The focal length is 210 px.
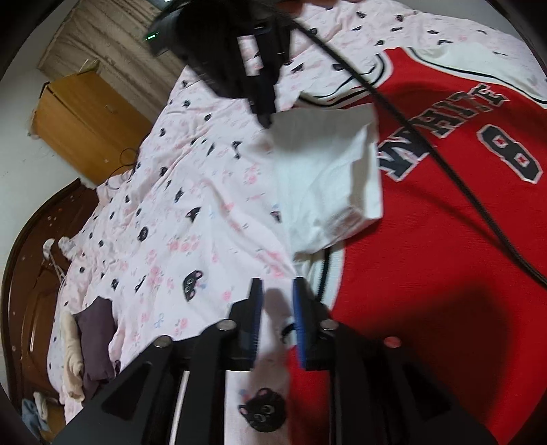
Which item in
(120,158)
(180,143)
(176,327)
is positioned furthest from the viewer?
(120,158)

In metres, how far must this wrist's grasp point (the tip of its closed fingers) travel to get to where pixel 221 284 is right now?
0.050

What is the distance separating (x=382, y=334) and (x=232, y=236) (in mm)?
140

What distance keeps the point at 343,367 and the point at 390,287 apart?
44mm

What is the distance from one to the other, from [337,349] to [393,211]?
72 millimetres

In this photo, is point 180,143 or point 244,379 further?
point 180,143

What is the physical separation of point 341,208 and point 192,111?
62.9cm

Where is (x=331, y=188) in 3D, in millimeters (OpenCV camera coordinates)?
(34, -26, 122)

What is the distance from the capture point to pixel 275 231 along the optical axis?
150mm

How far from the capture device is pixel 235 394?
0.094m

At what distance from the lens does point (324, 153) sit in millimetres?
146

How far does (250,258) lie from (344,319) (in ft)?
0.276

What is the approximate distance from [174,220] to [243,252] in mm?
186

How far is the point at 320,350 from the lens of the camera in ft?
0.217

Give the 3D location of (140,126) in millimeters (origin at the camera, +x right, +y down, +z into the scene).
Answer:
(-1161, -903, 1381)

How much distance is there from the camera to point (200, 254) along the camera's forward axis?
199 millimetres

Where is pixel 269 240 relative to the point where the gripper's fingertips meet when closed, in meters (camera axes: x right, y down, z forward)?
(-0.003, -0.028, 0.019)

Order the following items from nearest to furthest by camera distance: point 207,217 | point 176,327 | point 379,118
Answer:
1. point 379,118
2. point 176,327
3. point 207,217

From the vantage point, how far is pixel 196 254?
20.3 centimetres

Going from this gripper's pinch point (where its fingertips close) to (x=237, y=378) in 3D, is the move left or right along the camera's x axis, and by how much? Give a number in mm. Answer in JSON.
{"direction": "left", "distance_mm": 22}

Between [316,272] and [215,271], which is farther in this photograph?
[215,271]

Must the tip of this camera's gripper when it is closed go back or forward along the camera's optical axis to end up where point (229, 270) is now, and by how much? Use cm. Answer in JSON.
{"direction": "forward", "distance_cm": 2.9}

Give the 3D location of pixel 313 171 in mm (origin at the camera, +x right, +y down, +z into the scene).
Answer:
(28, -42, 143)

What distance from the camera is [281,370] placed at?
91 mm

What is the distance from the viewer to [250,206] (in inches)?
7.41

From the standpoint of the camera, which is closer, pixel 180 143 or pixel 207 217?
pixel 207 217

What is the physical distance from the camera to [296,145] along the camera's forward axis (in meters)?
0.168
